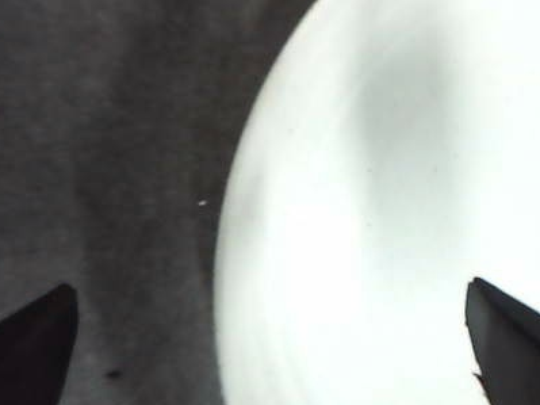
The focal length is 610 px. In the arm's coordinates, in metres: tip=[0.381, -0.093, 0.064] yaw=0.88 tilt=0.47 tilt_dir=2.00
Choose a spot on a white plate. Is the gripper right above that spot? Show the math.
White plate: at (475, 110)
Going straight down, the gripper lands at: (260, 283)
Gap right in the image ≈ 0.065 m
Gap up in the image ≈ 0.044 m
Image right, in the arm's axes = (cos(yaw), sin(yaw)) = (cos(0.88), sin(0.88)) = (0.637, 0.771)
Image up, in the arm's axes = (-sin(yaw), cos(yaw)) = (-0.771, 0.637)
Move = gap right · image right + gap up · image up = 0.065 · (0.637, 0.771) + 0.044 · (-0.771, 0.637) = (0.007, 0.078) m
Goal = tip + move = (0.381, -0.093) + (0.007, 0.078) = (0.388, -0.015) m
Length of the move = √(0.007² + 0.078²) = 0.078 m
Lined up (within 0.02 m)? 0.078 ≥ 0.02, so no
